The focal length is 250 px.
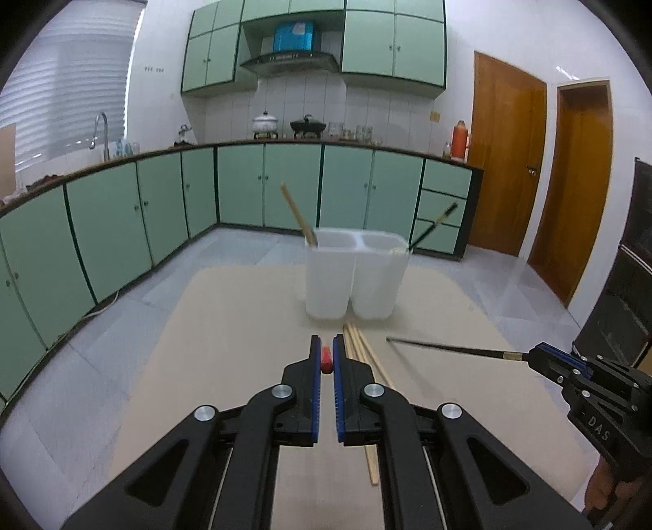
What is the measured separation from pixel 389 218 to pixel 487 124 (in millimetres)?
1407

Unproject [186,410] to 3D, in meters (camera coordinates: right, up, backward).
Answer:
(-0.157, -0.150, -0.220)

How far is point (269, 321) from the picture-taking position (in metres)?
0.368

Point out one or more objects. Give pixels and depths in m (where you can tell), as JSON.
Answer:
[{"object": "white two-compartment holder", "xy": [355, 281], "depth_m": 0.359}, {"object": "wooden chopstick", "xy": [326, 361]}]

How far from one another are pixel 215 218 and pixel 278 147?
33.58 inches

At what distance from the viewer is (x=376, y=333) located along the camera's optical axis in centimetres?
36.2

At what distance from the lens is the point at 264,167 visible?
1782 millimetres

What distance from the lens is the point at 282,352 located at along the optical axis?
0.317 m

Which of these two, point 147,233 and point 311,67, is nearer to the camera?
point 147,233

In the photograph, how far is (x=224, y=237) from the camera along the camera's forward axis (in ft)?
6.318

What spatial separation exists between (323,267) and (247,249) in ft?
5.050

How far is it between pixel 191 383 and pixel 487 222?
262.7 centimetres

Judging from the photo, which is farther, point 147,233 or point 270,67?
point 270,67

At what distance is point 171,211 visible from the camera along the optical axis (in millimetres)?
1442

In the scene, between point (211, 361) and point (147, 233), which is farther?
point (147, 233)

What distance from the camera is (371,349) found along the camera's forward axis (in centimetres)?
33.3

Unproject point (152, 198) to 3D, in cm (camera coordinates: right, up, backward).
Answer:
(-107.8, 48.5, -122.3)

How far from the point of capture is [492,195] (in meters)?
1.933
